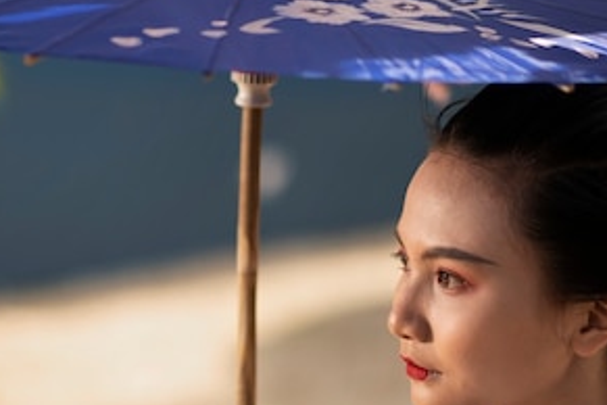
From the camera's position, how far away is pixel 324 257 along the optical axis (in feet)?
25.6

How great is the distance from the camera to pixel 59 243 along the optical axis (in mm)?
8063

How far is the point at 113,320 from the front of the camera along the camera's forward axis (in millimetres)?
6982

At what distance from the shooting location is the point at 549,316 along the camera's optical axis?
1.82m

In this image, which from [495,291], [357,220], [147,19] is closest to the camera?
[147,19]

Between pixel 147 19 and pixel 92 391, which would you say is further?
pixel 92 391

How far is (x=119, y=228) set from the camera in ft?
26.9

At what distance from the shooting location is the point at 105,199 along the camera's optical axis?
8343mm

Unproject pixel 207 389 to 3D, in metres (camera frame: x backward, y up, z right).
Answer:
(-6.01, -0.68, -0.35)

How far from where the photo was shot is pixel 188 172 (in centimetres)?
860

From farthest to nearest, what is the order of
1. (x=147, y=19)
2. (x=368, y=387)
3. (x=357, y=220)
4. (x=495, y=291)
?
1. (x=357, y=220)
2. (x=368, y=387)
3. (x=495, y=291)
4. (x=147, y=19)

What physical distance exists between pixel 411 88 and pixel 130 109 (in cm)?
154

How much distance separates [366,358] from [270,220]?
7.10ft

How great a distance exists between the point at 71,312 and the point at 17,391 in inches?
46.9

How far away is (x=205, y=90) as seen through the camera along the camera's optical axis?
29.3 ft

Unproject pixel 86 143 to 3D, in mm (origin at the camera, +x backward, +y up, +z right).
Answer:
(-8546, 307, -1120)

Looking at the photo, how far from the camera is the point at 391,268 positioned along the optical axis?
7453 millimetres

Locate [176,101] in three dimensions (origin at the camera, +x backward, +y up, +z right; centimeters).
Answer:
(-887, 54, -68)

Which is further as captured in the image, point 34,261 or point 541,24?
point 34,261

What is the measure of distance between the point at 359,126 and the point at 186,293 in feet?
6.88

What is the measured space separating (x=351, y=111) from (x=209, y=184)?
1.03 metres

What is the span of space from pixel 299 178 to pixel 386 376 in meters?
2.68

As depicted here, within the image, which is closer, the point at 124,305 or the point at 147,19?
the point at 147,19
